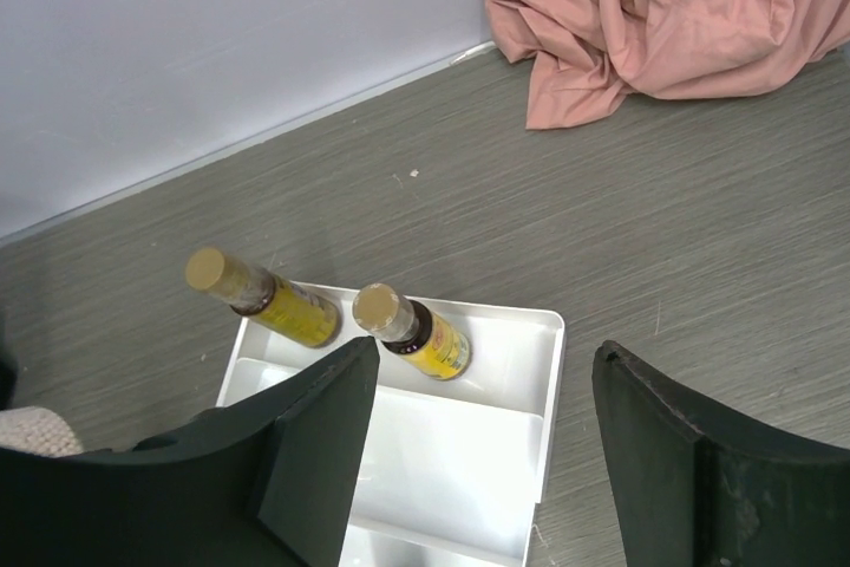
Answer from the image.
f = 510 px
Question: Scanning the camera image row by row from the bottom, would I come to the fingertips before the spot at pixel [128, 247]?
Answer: Yes.

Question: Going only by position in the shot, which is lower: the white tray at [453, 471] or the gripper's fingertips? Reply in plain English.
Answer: The white tray at [453, 471] is lower in the shot.

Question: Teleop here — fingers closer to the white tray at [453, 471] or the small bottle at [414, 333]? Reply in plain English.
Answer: The small bottle is the closer one.

